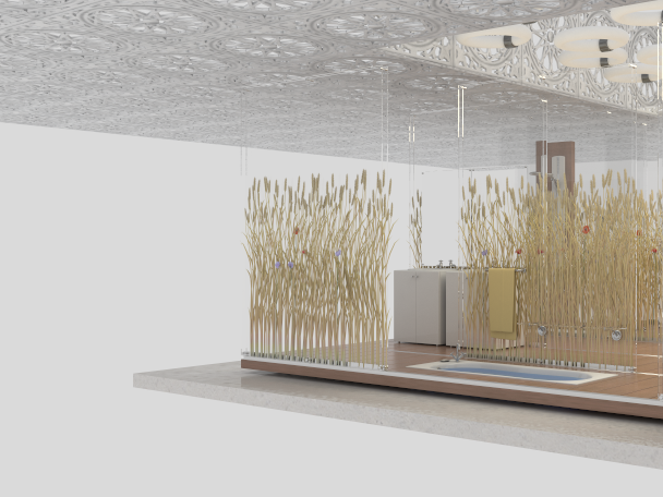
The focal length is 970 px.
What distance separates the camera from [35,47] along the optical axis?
863cm

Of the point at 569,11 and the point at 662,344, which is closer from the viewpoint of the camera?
the point at 662,344

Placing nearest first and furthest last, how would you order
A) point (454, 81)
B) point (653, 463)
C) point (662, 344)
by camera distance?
point (653, 463) → point (662, 344) → point (454, 81)

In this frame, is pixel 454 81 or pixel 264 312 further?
pixel 454 81

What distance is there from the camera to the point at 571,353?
8.35 meters

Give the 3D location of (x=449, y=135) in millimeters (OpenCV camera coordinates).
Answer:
(1331, -1269, 10806)

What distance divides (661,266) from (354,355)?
2.95m

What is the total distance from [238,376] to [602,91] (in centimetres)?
424

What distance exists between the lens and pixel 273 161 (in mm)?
9143

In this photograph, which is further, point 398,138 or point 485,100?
point 398,138

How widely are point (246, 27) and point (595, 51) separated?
12.8 ft

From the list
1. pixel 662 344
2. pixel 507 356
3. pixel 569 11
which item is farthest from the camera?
pixel 507 356

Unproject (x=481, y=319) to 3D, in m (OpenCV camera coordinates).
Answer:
(1.41, 0.67, 9.01)

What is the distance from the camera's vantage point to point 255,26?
766cm

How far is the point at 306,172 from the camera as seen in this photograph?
29.0ft

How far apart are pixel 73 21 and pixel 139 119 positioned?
19.5 feet

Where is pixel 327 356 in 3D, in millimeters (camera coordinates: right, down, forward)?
(-31, 969, 8657)

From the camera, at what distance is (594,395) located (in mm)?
6849

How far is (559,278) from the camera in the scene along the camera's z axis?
27.7ft

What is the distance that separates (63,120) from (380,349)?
23.7 ft

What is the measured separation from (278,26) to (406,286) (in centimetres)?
380

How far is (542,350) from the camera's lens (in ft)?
28.1

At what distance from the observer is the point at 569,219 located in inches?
329
